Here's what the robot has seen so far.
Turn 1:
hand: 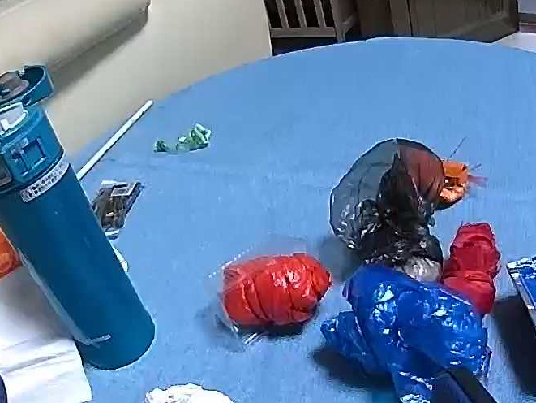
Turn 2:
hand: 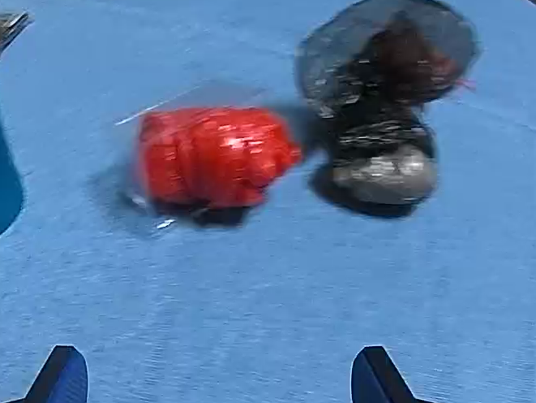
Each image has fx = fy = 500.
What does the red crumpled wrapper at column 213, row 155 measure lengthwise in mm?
87 mm
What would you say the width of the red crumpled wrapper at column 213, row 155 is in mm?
53 mm
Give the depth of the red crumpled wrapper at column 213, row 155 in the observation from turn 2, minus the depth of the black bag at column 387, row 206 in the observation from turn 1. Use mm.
-127 mm
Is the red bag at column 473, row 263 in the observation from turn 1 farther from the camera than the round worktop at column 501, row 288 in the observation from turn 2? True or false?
True
